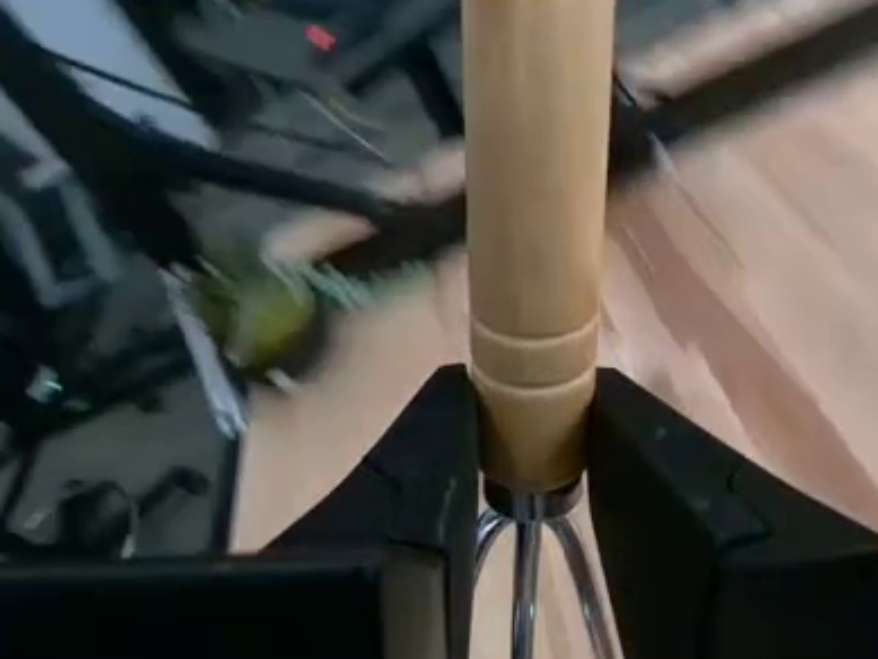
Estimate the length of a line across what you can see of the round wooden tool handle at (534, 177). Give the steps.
Actual span ~ 1.6 cm
Opposite edges: (468, 177), (603, 177)
Span in the image = 603 - 468 = 135 px
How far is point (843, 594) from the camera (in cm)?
4.3
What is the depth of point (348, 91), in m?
0.985
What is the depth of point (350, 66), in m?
0.984
